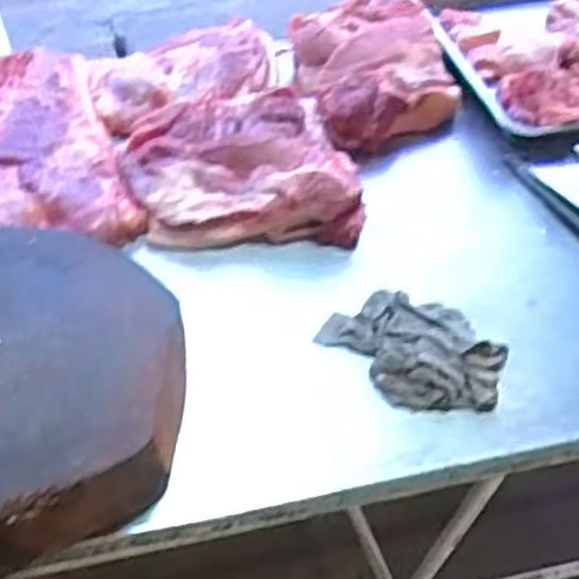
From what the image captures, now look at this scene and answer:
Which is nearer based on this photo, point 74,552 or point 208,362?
point 74,552

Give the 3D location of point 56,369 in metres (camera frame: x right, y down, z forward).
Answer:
(-0.225, 0.077, 0.725)

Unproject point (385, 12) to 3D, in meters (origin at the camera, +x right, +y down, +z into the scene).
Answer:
(0.127, -0.403, 1.264)

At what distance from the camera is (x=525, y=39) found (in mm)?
1339

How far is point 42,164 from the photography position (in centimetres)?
98.9

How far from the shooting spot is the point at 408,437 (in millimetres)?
840

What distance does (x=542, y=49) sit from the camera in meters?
1.306

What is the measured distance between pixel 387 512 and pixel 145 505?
63.7 cm

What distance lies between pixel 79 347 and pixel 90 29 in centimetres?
210.3

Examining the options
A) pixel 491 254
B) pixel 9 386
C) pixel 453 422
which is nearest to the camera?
pixel 9 386

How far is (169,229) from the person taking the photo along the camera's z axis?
971 millimetres

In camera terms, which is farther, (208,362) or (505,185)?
(505,185)

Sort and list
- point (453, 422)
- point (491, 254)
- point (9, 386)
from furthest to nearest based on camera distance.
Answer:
point (491, 254) → point (453, 422) → point (9, 386)

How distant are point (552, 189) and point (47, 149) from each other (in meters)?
0.657

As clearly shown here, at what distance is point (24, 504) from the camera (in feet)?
2.027

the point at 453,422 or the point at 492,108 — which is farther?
the point at 492,108

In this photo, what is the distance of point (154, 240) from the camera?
0.981 meters

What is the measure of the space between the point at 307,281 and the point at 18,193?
384mm

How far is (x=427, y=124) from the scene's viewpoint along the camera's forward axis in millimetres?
1154

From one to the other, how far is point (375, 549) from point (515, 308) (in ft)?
1.624

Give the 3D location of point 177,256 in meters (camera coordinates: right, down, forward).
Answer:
(-0.145, -0.041, 0.991)

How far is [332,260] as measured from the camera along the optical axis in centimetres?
103.3

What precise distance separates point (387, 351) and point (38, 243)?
0.398 metres
